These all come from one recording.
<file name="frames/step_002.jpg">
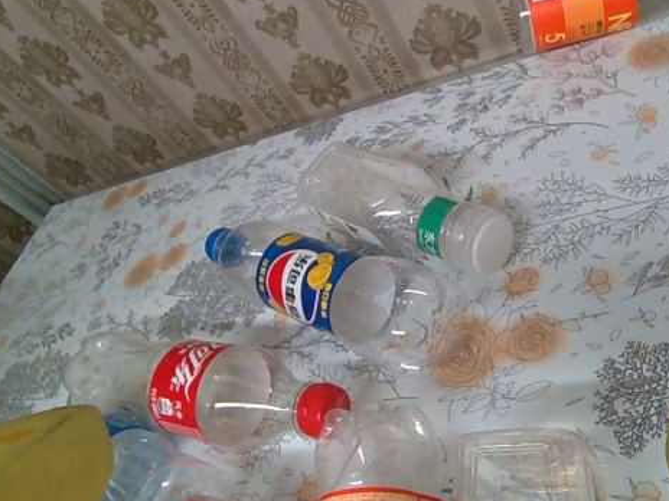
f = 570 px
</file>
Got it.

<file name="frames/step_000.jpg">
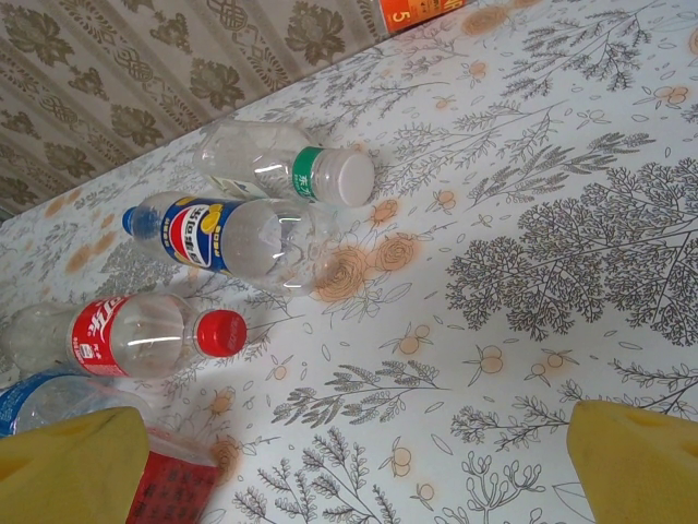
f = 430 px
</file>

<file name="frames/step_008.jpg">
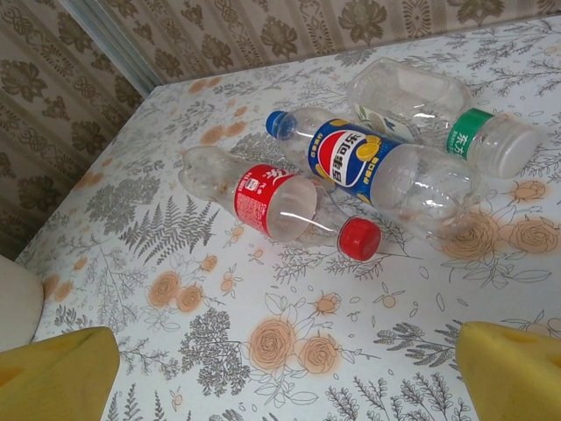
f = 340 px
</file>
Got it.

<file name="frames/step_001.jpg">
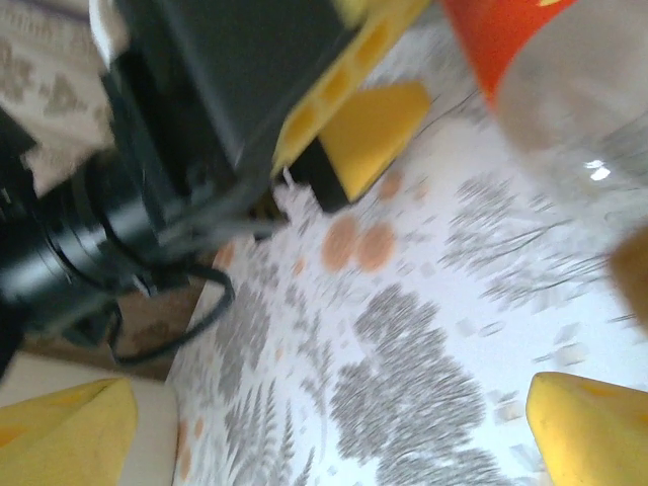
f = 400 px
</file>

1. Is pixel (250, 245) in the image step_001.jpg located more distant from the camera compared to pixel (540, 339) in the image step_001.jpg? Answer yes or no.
yes
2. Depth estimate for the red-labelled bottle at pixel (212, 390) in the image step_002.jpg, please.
around 34.6 centimetres
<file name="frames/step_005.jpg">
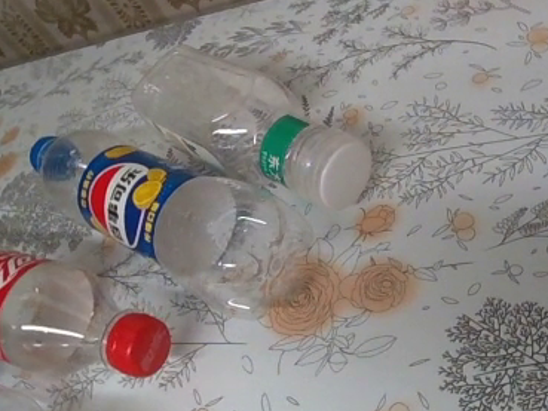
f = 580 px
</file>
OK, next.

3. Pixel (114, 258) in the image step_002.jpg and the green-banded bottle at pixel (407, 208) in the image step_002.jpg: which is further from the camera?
pixel (114, 258) in the image step_002.jpg
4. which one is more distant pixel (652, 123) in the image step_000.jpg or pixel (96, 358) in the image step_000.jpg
pixel (96, 358) in the image step_000.jpg
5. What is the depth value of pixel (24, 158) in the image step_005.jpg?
around 49.6 centimetres
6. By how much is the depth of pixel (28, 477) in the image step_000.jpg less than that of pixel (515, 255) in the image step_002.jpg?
28.9 centimetres
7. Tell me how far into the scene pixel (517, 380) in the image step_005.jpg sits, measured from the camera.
around 23.6 centimetres
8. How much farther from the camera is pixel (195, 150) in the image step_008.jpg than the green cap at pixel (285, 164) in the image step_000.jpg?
6.2 centimetres
